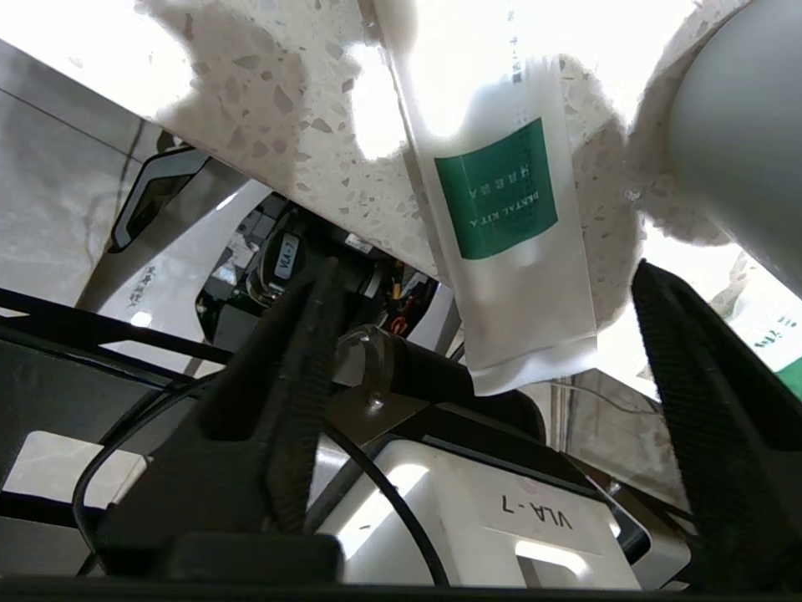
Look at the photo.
* **the green label near (505, 192) width, estimated:** 26 millimeters
* **the green label near (505, 192) depth (from camera):** 128 millimeters
